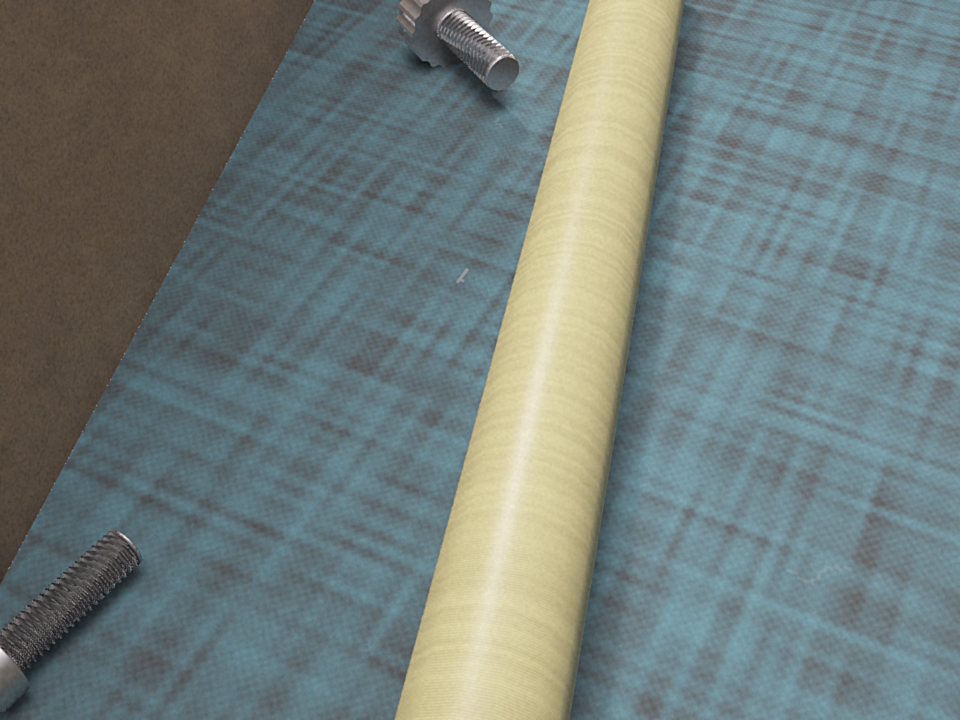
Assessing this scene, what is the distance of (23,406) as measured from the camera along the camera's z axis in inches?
7.96

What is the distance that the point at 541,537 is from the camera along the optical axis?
0.179 m

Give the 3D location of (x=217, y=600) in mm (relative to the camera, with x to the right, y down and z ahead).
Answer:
(-45, 41, 200)

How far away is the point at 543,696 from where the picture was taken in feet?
0.538

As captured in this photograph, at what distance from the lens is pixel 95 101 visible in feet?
0.702

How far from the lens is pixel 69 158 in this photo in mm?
207

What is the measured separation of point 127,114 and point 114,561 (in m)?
0.088

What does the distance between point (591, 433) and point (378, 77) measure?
0.494ft

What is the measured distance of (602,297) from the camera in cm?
21.8

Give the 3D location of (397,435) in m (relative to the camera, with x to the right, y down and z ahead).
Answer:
(-0.016, 0.014, 0.226)

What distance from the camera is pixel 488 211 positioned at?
27.3 centimetres

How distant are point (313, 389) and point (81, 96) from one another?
6.9 cm

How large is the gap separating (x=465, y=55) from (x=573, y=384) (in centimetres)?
12.6

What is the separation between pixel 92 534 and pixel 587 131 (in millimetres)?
129

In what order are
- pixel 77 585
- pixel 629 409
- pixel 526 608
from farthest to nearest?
pixel 629 409 > pixel 77 585 > pixel 526 608

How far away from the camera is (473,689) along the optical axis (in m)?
0.161

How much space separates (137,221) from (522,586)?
118 mm

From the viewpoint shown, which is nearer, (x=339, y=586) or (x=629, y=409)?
(x=339, y=586)

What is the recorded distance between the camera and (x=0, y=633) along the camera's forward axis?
18.6cm

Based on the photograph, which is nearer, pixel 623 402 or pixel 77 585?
pixel 77 585

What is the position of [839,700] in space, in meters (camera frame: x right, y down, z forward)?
(0.057, 0.054, 0.188)

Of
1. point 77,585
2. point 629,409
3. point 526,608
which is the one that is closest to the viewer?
point 526,608

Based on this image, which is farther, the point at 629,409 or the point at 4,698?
the point at 629,409
